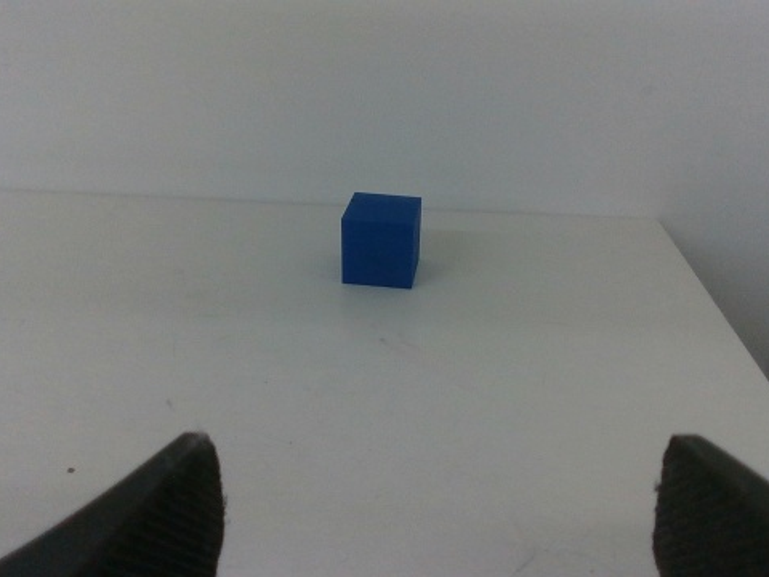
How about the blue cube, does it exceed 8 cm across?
No.
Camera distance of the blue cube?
Roughly 49.0 cm.
